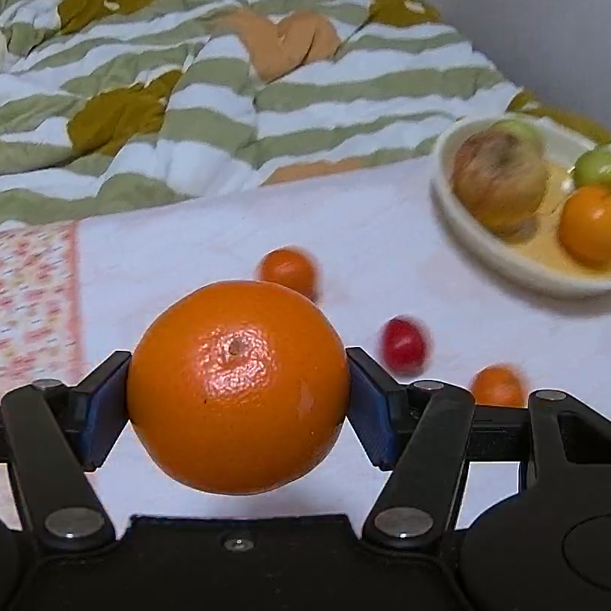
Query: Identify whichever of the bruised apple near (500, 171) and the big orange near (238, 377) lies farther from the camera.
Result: The bruised apple
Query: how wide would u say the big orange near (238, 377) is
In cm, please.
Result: 5.3 centimetres
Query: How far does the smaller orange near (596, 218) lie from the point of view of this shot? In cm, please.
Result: 34.3 centimetres
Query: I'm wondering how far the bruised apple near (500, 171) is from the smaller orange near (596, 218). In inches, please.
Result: 3.3 inches
